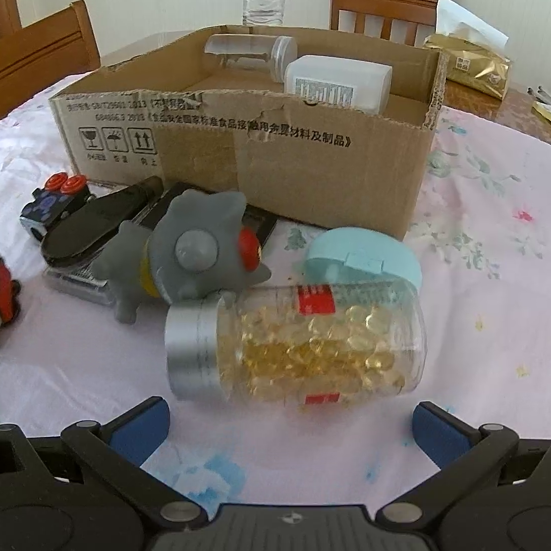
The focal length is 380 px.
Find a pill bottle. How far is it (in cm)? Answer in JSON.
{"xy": [320, 344], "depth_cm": 12.6}
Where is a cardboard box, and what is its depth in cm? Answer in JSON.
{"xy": [171, 114], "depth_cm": 18.0}
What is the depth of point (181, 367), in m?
0.125
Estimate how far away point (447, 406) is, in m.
0.154
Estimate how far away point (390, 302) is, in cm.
12.9
